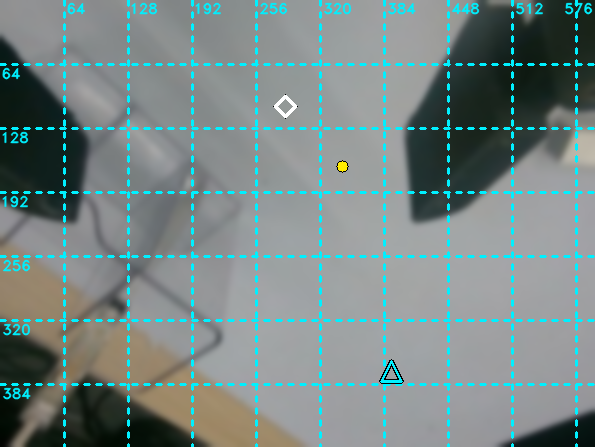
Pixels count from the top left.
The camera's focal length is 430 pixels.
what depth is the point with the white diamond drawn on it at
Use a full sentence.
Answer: The scene depth at the point with the white diamond drawn on it is 0.223m.
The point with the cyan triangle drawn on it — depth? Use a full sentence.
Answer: The camera is separated from the point with the cyan triangle drawn on it by 0.341m.
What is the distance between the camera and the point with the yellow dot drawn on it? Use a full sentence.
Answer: In camera coordinates, the point with the yellow dot drawn on it has a depth of 0.242m.
